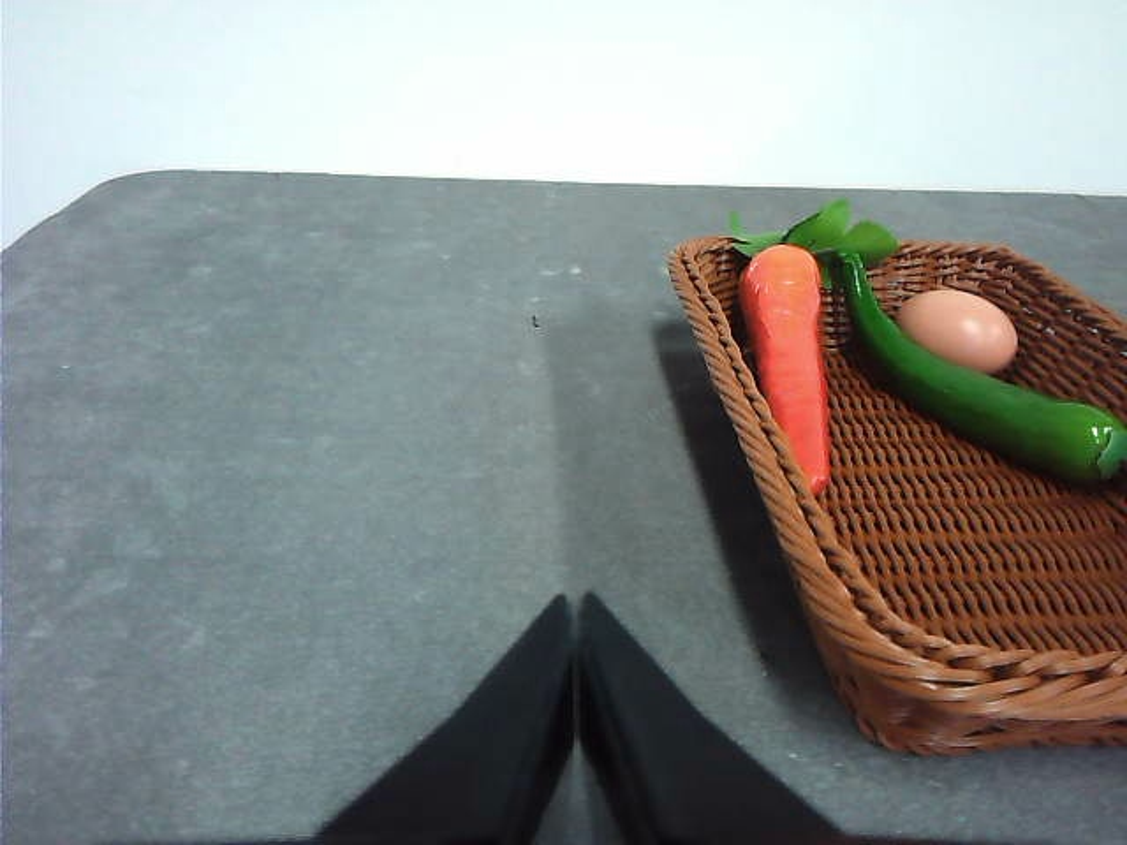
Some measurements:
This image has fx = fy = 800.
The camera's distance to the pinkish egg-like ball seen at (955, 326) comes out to 395 mm.
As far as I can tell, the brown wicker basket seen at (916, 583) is 292 mm from the camera.
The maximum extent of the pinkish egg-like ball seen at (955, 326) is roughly 58 mm.
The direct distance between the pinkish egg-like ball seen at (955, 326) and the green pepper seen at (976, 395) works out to 53 mm.
